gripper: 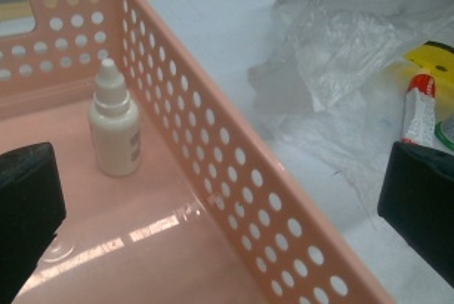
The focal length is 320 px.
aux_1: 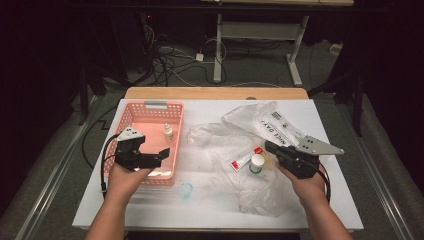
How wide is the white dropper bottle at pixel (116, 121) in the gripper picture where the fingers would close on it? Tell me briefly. The white dropper bottle at pixel (116, 121) in the gripper picture: about 2.9 cm.
